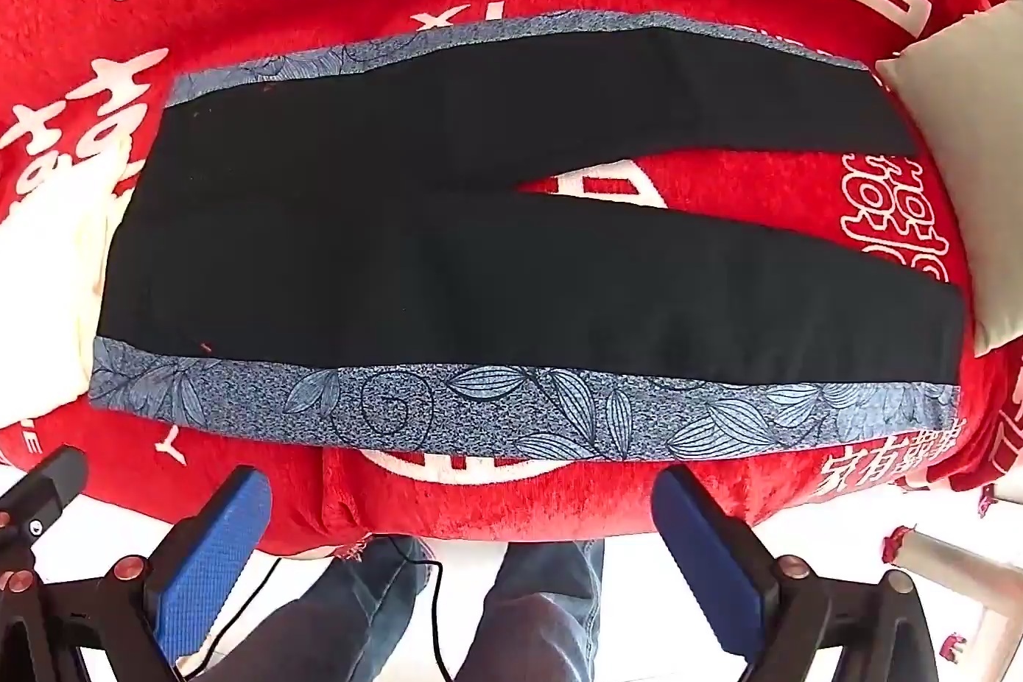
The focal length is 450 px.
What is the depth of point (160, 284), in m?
0.309
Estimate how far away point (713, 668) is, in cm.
69.3
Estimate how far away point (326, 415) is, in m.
0.300
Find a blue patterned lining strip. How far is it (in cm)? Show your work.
Location: (460, 411)
Edges: (520, 458), (525, 367)
Apparent size = √((525 - 520)² + (458 - 367)²) = 91 px
True size ≈ 5.9 cm
Depth = focal length × true size / apparent size = 450 × 5.9 / 91 = 29.2 cm
